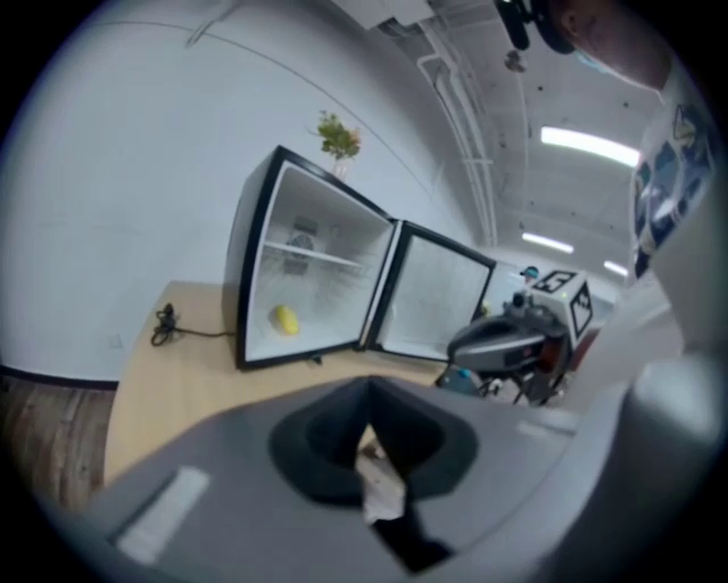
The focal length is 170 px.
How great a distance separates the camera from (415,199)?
179.2cm

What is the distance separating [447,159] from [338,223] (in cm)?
266.7

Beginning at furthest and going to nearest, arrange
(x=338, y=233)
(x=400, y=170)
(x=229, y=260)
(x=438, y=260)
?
(x=400, y=170)
(x=338, y=233)
(x=438, y=260)
(x=229, y=260)

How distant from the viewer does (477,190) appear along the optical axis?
2270 mm

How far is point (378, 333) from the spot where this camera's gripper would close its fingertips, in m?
0.465

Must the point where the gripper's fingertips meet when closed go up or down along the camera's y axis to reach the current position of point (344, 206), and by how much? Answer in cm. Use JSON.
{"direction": "up", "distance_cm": 28.3}

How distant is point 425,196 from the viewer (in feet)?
6.319

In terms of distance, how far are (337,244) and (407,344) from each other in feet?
1.498

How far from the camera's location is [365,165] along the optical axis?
118.6 cm

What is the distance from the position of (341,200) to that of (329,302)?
1.346 ft

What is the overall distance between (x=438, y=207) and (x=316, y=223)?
230.3 centimetres

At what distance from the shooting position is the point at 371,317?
578mm

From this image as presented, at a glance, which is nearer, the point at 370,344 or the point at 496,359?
the point at 496,359

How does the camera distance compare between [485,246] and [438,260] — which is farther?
[485,246]

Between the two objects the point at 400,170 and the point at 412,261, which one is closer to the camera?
the point at 412,261

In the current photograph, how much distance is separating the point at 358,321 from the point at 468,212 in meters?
4.101

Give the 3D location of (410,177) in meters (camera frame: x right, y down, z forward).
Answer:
(0.465, -1.222, 1.607)

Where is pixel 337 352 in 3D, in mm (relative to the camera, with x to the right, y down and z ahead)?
(-100, 209, 565)

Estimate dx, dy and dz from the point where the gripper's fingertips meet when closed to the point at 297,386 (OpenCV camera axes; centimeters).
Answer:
(-17.2, 17.3, 25.2)

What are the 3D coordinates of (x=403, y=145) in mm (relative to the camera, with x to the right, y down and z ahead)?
(366, -1461, 1389)

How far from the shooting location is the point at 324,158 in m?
0.952

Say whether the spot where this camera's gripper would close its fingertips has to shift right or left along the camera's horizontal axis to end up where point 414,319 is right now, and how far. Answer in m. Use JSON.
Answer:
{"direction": "right", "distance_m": 0.160}

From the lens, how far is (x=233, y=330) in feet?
1.000

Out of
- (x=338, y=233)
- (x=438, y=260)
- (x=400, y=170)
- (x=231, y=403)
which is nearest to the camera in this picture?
(x=231, y=403)

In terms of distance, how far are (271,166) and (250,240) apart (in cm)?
13.4

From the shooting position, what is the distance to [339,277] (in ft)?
2.164

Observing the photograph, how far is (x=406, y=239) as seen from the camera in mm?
512
